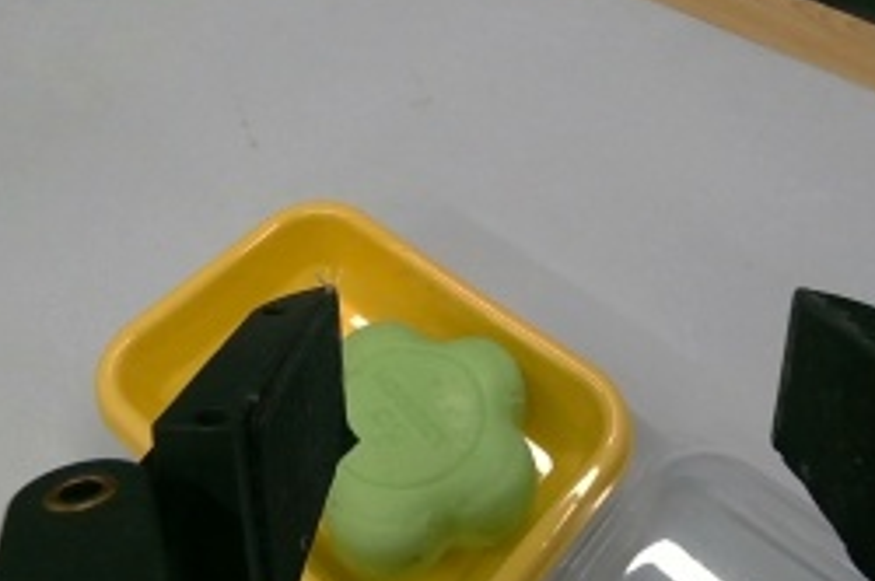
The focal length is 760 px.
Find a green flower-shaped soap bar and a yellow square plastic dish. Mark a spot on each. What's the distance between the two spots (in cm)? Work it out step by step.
Green flower-shaped soap bar: pixel (432, 442), depth ~ 17.8 cm
Yellow square plastic dish: pixel (190, 330), depth ~ 22.1 cm
Offset across the image ~ 7.8 cm
Depth offset = 22.1 - 17.8 = 4.3 cm
Total distance = sqrt(offset across the image**2 + depth offset**2) = sqrt(7.8**2 + 4.3**2) = 8.9 cm
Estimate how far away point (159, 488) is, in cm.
6.9
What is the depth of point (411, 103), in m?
0.318
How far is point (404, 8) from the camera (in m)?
0.356
